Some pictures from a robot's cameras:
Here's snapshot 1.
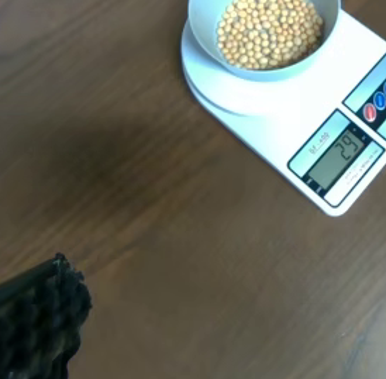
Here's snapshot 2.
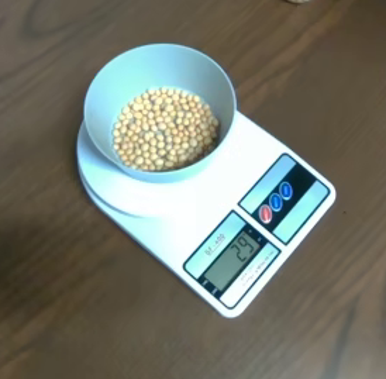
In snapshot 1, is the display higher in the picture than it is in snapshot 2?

yes

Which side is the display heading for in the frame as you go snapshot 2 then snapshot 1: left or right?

right

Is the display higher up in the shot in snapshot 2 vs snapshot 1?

no

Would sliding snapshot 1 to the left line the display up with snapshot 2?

yes

